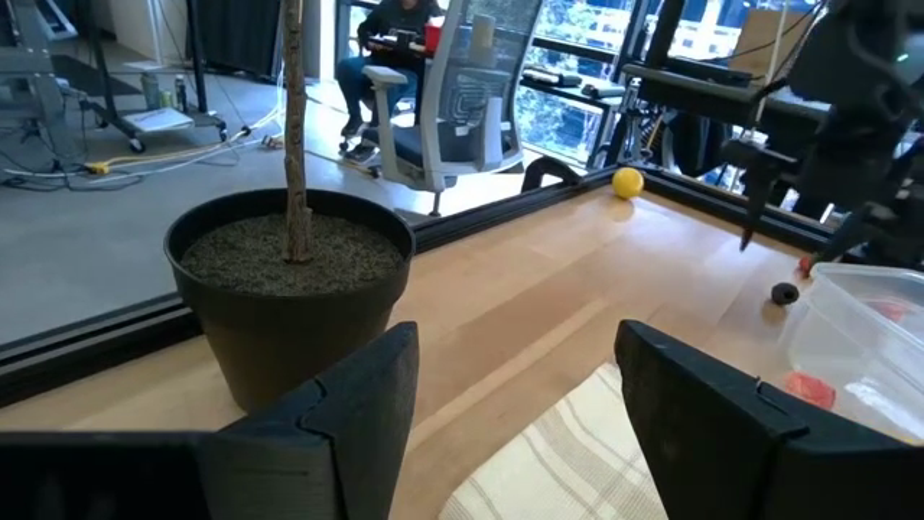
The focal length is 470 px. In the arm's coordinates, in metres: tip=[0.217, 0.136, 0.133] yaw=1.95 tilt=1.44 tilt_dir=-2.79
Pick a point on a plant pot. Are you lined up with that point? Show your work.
Plant pot: at (296, 282)
Going straight down, the gripper lands: below the image
Offset right in the image ≈ -0.080 m
Offset up in the image ≈ 0.100 m
Image right, in the arm's axes = (cos(yaw), sin(yaw)) = (cos(1.95), sin(1.95)) = (-0.370, 0.929)
Image up, in the arm's axes = (-sin(yaw), cos(yaw)) = (-0.929, -0.370)
Move = offset right × image right + offset up × image up = -0.080 × (-0.370, 0.929) + 0.100 × (-0.929, -0.370) = (-0.063, -0.111) m
Goal = tip + move = (0.217, 0.136) + (-0.063, -0.111) = (0.154, 0.025) m
Distance to move = √((-0.063)² + (-0.111)²) = 0.128 m
Lined up (within 0.02 m)? 0.128 ≥ 0.02, so no
